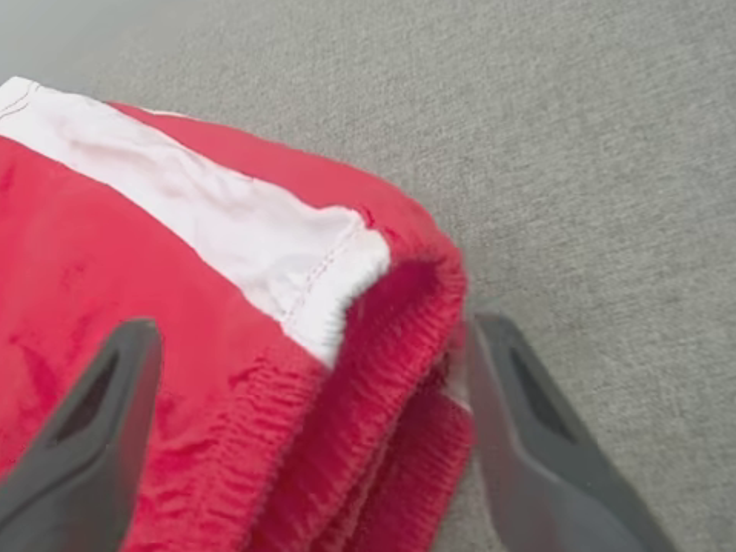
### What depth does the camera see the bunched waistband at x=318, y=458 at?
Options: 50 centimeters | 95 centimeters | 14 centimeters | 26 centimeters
14 centimeters

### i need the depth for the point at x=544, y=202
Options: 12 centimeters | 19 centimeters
19 centimeters

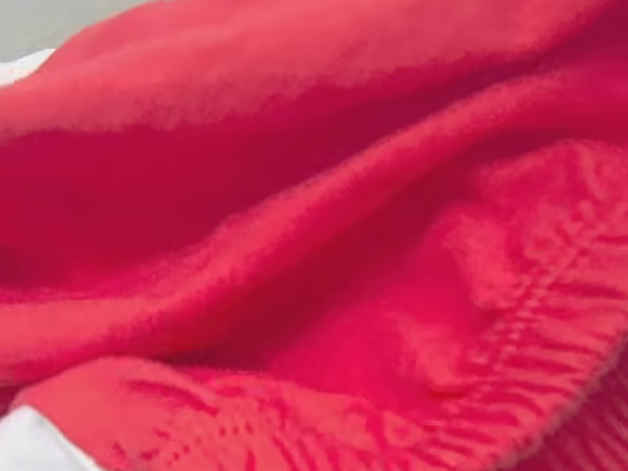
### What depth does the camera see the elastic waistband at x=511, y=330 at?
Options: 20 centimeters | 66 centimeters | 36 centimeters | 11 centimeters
11 centimeters

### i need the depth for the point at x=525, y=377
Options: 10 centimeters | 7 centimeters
10 centimeters

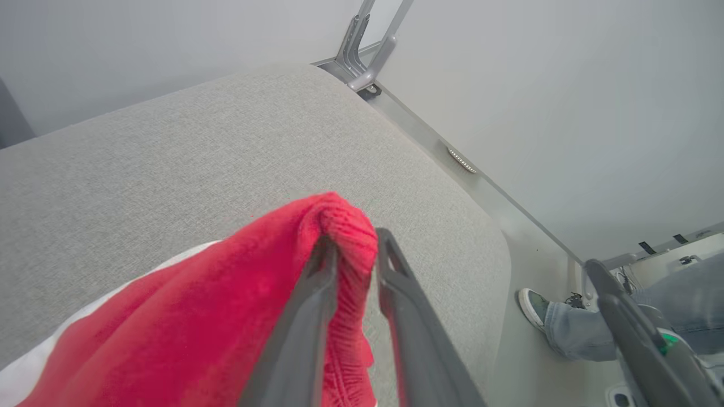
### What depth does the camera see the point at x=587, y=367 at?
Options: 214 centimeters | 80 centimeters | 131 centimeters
80 centimeters

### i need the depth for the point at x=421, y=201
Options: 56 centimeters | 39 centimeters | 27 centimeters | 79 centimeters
39 centimeters

